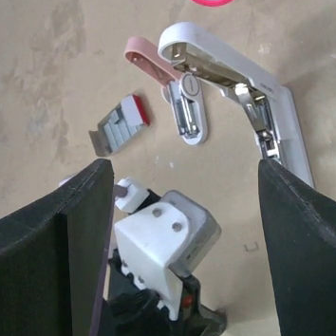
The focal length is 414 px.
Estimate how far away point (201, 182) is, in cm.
38.8
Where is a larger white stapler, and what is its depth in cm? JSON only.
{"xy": [244, 95], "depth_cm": 29.5}
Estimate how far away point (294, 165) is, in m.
0.304
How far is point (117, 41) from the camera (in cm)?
46.6
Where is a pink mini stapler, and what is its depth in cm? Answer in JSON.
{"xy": [143, 53], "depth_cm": 33.9}
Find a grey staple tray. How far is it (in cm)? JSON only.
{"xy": [118, 130], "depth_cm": 45.8}
